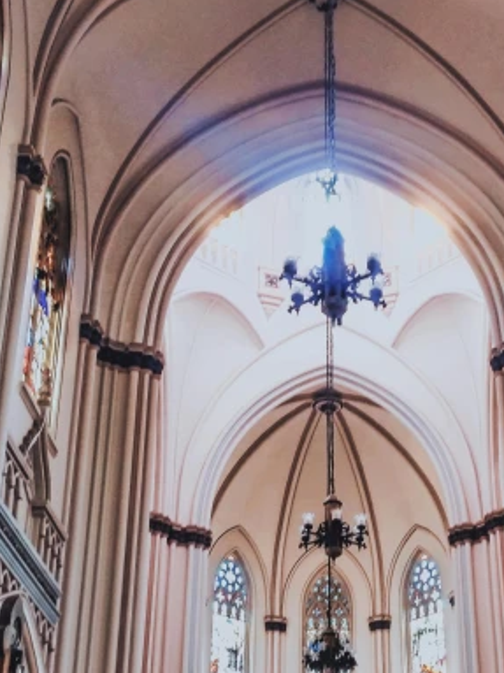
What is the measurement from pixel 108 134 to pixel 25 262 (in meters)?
3.85

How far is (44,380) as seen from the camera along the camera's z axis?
12.7 meters

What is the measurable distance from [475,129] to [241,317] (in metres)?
8.26

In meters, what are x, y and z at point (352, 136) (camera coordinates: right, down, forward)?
(1.44, -2.85, 16.12)

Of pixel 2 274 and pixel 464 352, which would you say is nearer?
pixel 2 274

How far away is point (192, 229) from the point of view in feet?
51.8

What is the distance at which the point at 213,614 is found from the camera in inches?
1054

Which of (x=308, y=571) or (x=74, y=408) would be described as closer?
(x=74, y=408)

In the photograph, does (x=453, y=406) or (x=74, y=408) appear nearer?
(x=74, y=408)

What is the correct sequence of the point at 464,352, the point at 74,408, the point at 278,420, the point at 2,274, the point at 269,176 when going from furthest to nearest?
the point at 278,420, the point at 464,352, the point at 269,176, the point at 74,408, the point at 2,274

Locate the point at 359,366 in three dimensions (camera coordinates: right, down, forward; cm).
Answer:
(220, 61, 2281)

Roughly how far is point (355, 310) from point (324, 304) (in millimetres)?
11547

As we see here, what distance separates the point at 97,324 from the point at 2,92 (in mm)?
3766

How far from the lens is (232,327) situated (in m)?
22.5

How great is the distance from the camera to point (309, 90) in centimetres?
1567

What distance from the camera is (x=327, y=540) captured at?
15335 millimetres

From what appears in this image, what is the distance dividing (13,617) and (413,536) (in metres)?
24.6

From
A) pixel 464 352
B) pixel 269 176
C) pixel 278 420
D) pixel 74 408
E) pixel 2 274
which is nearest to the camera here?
pixel 2 274

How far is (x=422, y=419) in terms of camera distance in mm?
22123

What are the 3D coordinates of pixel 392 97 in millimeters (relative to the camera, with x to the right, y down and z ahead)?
(1942, -3277, 15557)

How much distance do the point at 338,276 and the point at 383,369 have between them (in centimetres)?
1181

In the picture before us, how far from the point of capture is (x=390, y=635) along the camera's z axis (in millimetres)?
26827

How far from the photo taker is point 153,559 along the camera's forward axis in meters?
19.8
